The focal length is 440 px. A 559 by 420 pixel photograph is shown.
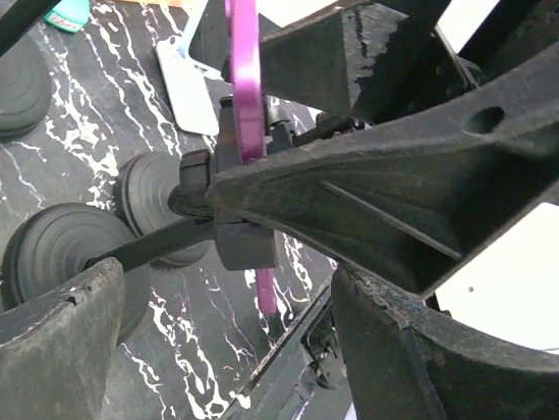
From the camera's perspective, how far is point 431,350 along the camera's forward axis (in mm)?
79

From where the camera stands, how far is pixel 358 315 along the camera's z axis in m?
0.12

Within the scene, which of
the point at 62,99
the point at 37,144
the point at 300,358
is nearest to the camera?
the point at 37,144

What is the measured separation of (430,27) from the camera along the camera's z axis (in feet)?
0.62

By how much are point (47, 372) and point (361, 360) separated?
0.250 feet

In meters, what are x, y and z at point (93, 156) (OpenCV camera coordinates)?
(-0.158, -0.045, 0.359)

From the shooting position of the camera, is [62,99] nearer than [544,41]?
No

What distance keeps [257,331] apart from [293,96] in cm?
31.6

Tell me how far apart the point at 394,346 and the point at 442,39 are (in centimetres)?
14.1

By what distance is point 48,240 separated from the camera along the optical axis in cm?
28.8

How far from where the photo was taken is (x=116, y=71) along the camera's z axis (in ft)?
1.38

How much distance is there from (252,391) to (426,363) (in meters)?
0.38

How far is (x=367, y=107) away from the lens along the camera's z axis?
21.3cm

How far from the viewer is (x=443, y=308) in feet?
1.74

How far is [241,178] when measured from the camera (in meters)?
0.13

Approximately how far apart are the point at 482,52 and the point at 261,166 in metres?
0.11

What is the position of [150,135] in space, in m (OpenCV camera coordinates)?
(-0.129, -0.074, 0.429)

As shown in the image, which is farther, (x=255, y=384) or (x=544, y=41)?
(x=255, y=384)

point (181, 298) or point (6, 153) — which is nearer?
point (6, 153)

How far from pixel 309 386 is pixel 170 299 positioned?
0.22 meters

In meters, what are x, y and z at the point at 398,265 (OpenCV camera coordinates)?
(0.040, 0.019, 0.155)

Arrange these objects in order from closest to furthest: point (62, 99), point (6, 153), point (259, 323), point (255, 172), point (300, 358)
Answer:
point (255, 172) → point (6, 153) → point (62, 99) → point (259, 323) → point (300, 358)

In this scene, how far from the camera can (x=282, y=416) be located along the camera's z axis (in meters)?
0.45
